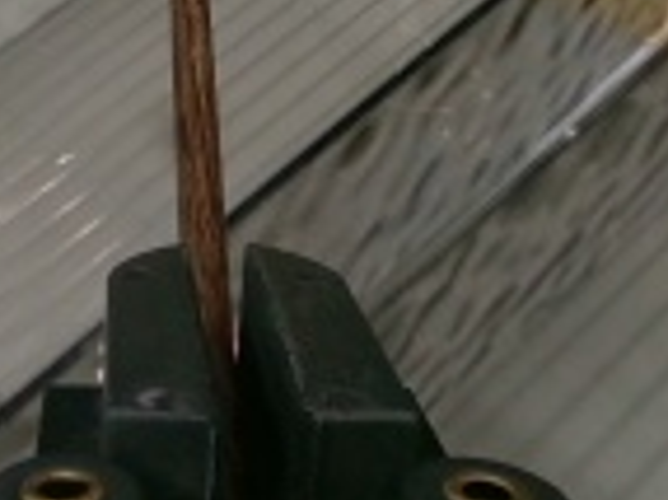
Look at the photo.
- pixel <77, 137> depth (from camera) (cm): 29
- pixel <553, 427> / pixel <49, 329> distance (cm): 12
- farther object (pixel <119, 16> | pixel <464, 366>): pixel <119, 16>
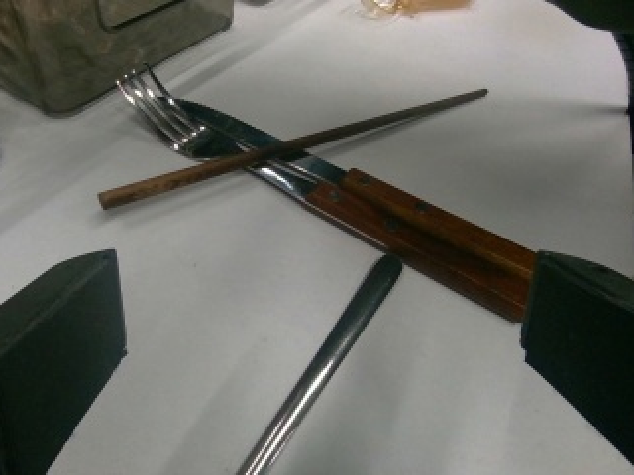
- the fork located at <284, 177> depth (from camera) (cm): 19
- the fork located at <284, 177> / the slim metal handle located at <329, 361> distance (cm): 9
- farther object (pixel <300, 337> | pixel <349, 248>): pixel <349, 248>
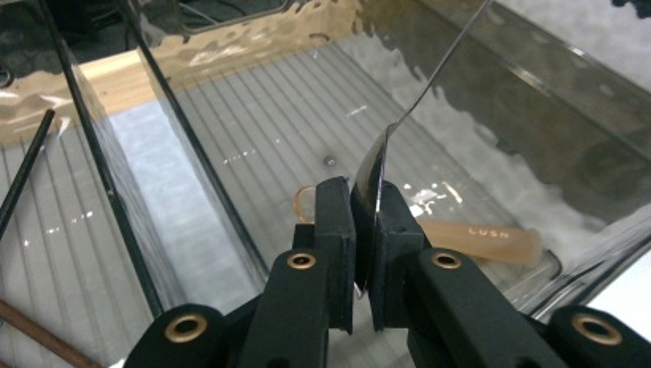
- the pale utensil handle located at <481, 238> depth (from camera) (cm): 18
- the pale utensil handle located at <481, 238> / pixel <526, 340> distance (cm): 14
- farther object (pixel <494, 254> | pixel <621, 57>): pixel <621, 57>
